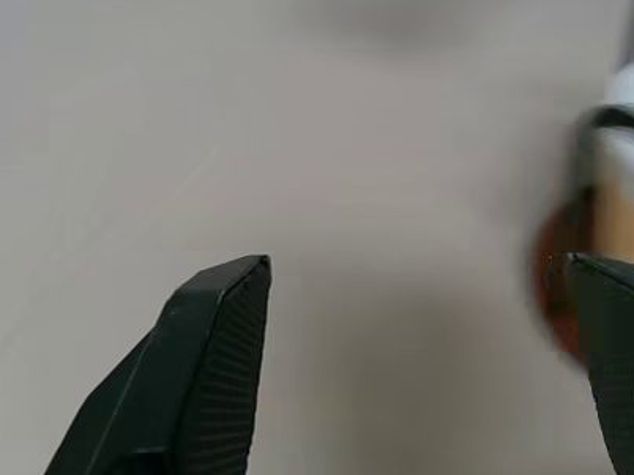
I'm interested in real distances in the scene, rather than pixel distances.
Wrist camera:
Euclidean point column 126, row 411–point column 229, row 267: 1.3 in
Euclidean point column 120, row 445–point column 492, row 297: 9.0 in
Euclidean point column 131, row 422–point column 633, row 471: 2.5 in
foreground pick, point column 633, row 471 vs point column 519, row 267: point column 633, row 471
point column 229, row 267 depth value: 3.7 in
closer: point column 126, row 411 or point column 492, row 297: point column 126, row 411
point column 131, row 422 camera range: 2.5 in
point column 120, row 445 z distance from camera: 2.4 in
